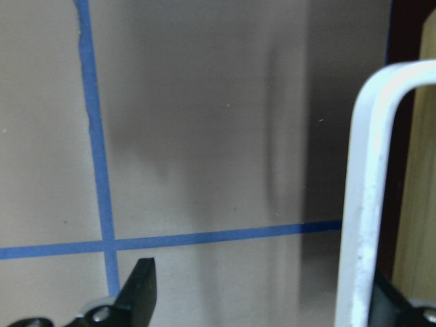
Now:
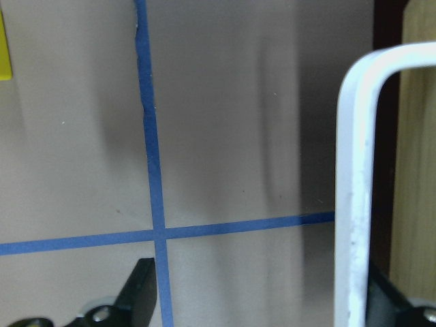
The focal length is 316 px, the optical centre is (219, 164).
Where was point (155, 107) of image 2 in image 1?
[102, 116]
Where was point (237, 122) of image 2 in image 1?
[189, 133]
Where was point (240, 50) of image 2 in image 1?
[191, 59]
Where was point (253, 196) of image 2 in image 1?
[206, 208]
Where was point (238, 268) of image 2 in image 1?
[192, 280]
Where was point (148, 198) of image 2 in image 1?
[96, 209]
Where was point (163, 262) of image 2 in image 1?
[113, 273]
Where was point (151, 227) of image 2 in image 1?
[100, 238]
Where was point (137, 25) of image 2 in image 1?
[80, 32]
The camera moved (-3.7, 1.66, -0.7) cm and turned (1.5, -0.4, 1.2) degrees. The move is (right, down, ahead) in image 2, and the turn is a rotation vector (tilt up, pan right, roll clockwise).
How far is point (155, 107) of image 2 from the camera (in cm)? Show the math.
Match in image 1: (102, 116)
Lens distortion: small
With the camera's turn undone = (102, 116) rotated by (-1.5, 0.4, -1.2) degrees = (104, 127)
Shift in x = 104 - 155 = -51 px
Pixels from centre = 104 - 219 = -115 px
Depth = (focal length * move right - pixels from centre * move ahead) / shift = (316 * (-3.7) - (-115) * (-0.7)) / (-51) = (-1169.2 - 80.5) / (-51) = -1249.7 / (-51) = 24.5 cm
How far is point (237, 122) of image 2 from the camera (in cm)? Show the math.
Match in image 1: (189, 133)
Lens distortion: small
With the camera's turn undone = (189, 133) rotated by (-1.5, 0.4, -1.2) degrees = (191, 142)
Shift in x = 191 - 237 = -46 px
Pixels from centre = 191 - 219 = -28 px
Depth = (focal length * move right - pixels from centre * move ahead) / shift = (316 * (-3.7) - (-28) * (-0.7)) / (-46) = (-1169.2 - 19.6) / (-46) = -1188.8 / (-46) = 25.8 cm
